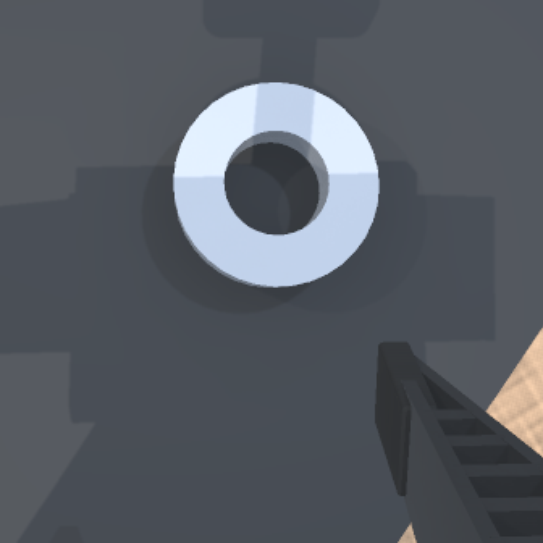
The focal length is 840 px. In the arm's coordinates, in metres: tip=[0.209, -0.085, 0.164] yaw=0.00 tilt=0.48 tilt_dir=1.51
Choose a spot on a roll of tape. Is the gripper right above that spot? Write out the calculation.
Roll of tape: pixel (303, 133)
Spot straight below the gripper: (174, 349)
Offset right in the picture ≈ 0.039 m
Offset up in the picture ≈ 0.065 m
Picture right, in the arm's axes = (cos(yaw), sin(yaw)) = (cos(0.00), sin(0.00)) = (1.000, 0.000)
Picture up, in the arm's axes = (-sin(yaw), cos(yaw)) = (0.000, 1.000)
Move = offset right × picture right + offset up × picture up = 0.039 × (1.000, 0.000) + 0.065 × (0.000, 1.000) = (0.039, 0.065) m
Goal = tip + move = (0.209, -0.085) + (0.039, 0.065) = (0.248, -0.020) m
Distance to move = √(0.039² + 0.065²) = 0.076 m
Lined up (within 0.02 m)? 0.076 ≥ 0.02, so no
